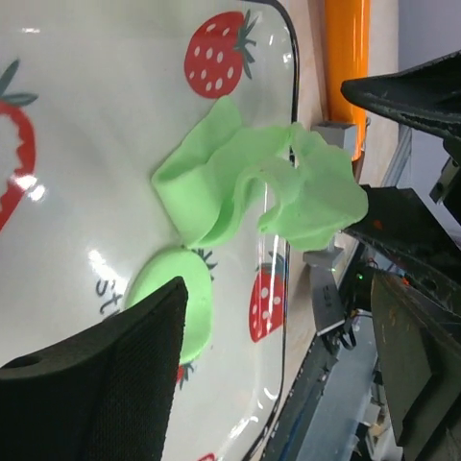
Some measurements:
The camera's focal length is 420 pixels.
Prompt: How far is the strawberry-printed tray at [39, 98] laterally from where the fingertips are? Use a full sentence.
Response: The side-to-side move that centers the gripper on the strawberry-printed tray is 3.4 in to the left.

